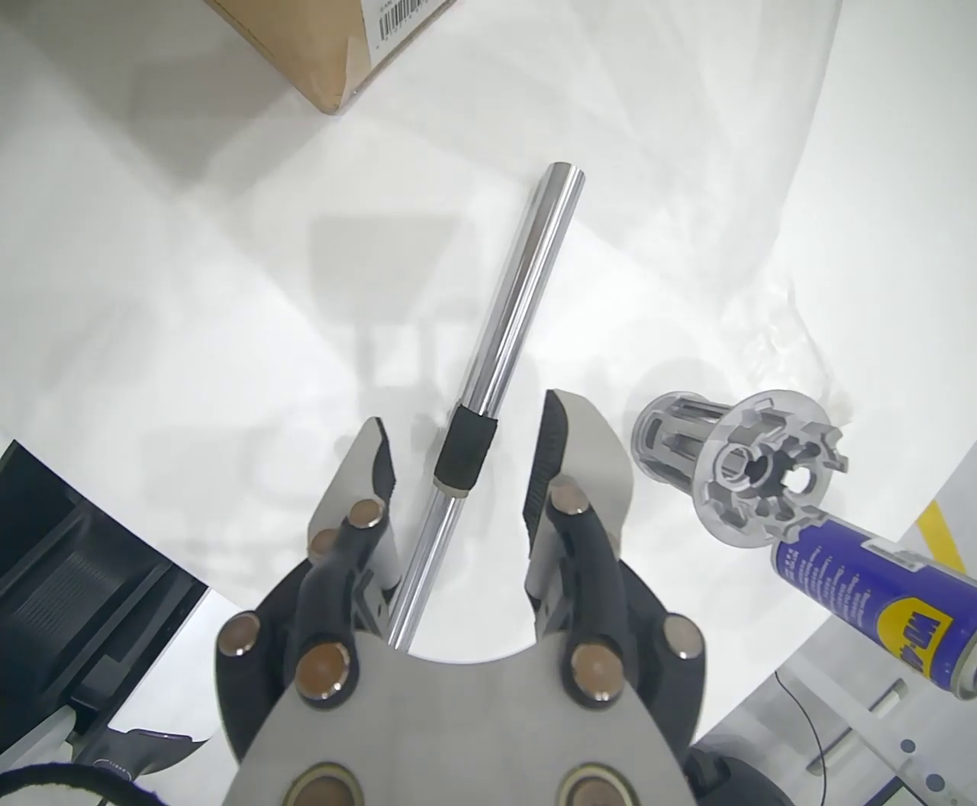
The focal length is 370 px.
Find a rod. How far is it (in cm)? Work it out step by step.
Pixel: (518, 307)
Opposite edges: (459, 397), (498, 411)
Apparent size = √((498 - 459)² + (411 - 397)²) = 41 px
Actual size ≈ 1.8 cm
Distance from the camera = focal length · actual size / apparent size = 370 · 1.8 / 41 = 16.2 cm
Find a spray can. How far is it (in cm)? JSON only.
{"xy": [871, 602], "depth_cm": 14.8}
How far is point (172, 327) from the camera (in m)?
0.149
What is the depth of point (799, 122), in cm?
15.5
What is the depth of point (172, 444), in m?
0.157
